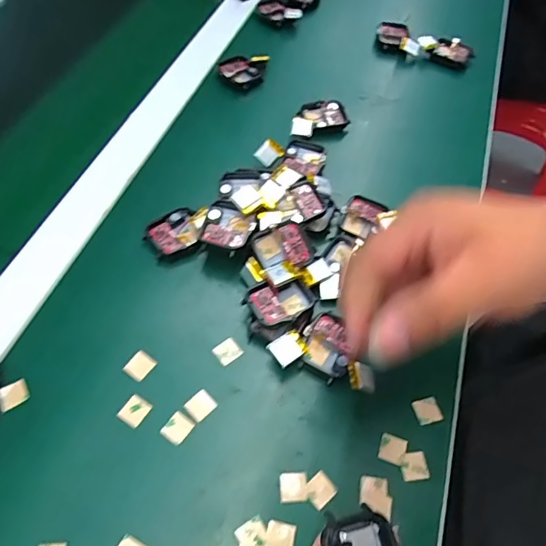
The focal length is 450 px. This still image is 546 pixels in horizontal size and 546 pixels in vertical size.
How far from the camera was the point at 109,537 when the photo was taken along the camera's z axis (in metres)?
0.255

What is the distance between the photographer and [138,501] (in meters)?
0.263

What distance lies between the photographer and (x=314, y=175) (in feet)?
1.295

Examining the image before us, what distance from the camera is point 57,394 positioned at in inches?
11.65

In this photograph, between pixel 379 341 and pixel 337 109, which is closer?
pixel 379 341

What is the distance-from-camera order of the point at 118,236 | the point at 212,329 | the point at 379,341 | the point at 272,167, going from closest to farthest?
the point at 379,341 → the point at 212,329 → the point at 118,236 → the point at 272,167

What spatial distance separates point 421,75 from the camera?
1.701 feet

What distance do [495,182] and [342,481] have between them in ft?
4.487

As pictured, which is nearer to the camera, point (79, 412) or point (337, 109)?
point (79, 412)

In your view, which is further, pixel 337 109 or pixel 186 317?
pixel 337 109

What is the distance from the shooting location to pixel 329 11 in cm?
57.7

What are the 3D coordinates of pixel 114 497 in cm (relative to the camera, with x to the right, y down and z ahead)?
(-9.3, 13.1, 26.4)

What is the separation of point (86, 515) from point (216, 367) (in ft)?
0.371

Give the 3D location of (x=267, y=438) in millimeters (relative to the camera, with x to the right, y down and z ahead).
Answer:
(-3, 105, 287)

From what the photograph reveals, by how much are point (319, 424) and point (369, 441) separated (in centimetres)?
3.3

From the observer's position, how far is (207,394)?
0.985ft

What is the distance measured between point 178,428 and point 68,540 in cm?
8.2

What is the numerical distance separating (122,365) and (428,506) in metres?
0.212

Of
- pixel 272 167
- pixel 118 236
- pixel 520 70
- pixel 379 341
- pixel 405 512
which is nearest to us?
pixel 379 341

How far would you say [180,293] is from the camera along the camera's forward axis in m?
0.341

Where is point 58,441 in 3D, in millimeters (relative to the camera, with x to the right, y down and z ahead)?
(-132, 104, 279)

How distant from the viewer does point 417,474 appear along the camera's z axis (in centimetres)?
28.0

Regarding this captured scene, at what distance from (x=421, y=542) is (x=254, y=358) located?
14.7 centimetres
